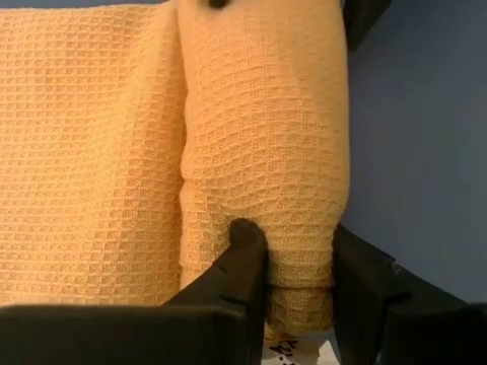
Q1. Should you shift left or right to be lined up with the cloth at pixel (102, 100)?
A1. left

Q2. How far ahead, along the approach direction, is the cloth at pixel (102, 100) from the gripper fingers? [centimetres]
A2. 2.5 cm

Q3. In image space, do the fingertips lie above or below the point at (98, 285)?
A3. above

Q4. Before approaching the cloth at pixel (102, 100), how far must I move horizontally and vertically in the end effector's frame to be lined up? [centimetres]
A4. left: 6.8 cm / up: 4.4 cm

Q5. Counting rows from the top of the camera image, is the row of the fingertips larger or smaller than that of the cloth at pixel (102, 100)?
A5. larger

